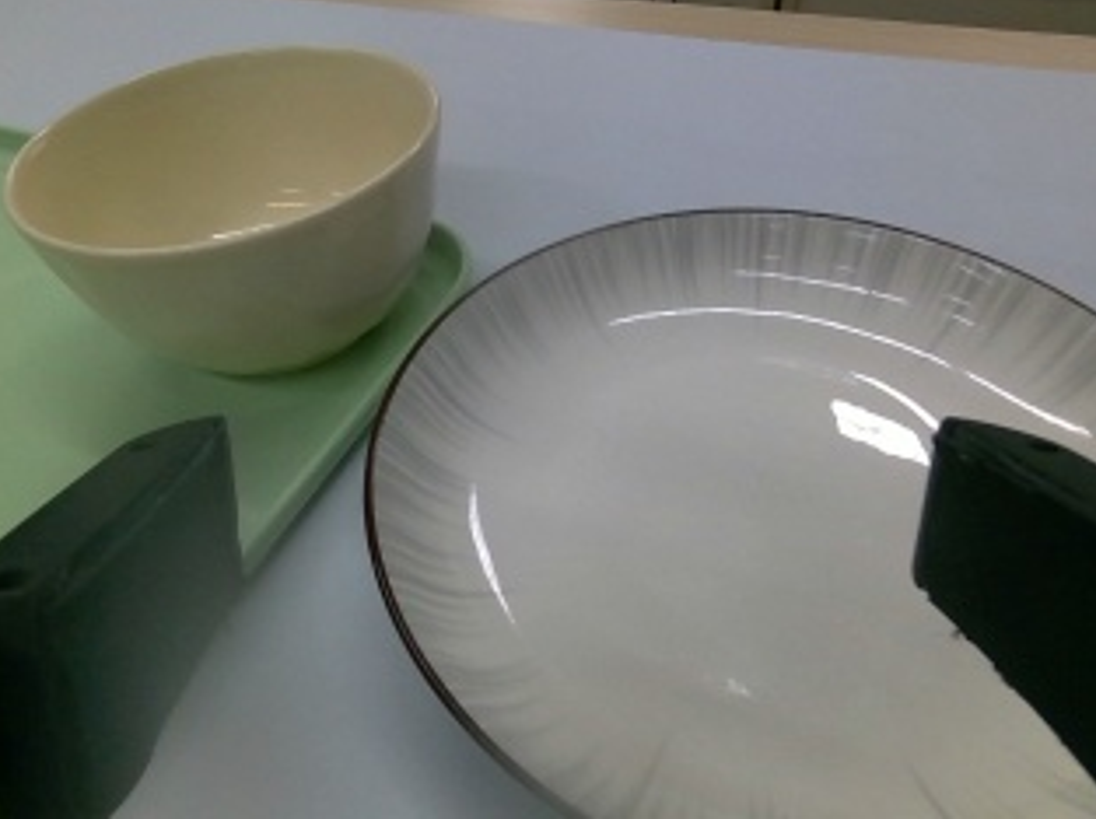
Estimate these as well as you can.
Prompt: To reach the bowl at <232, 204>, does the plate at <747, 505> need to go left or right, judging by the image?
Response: left

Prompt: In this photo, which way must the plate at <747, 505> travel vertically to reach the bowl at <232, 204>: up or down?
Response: up

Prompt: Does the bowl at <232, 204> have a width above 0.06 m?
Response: yes

